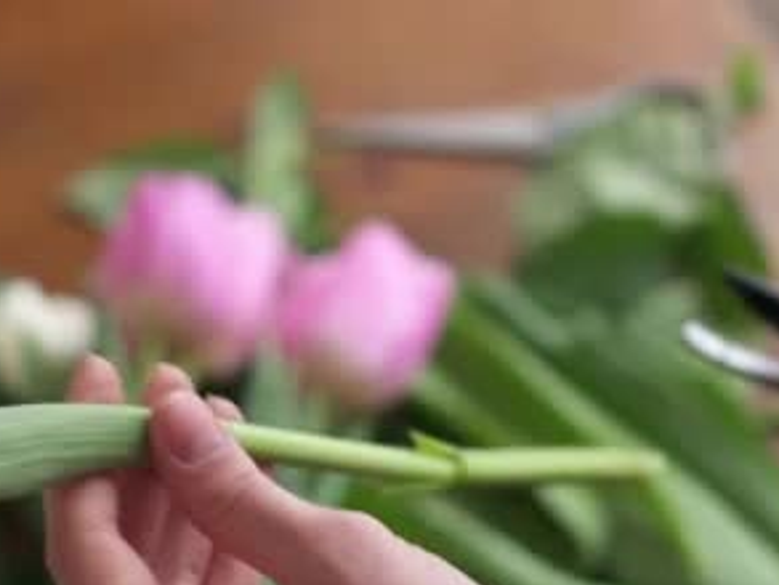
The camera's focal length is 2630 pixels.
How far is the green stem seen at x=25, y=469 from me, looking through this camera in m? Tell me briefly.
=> About 0.569 meters from the camera.
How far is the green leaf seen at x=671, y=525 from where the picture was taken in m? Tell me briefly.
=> Looks like 0.840 meters.
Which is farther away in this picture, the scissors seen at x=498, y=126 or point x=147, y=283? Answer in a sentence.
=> I'd go with the scissors seen at x=498, y=126.
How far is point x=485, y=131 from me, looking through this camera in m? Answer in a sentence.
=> It's about 0.996 meters away.
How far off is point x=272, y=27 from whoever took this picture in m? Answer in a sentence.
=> Its depth is about 1.033 meters.
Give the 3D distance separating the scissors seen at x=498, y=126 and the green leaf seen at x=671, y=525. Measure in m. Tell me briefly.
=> About 0.221 meters, straight-line.
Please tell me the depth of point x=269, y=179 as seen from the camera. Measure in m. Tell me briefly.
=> About 0.953 meters.
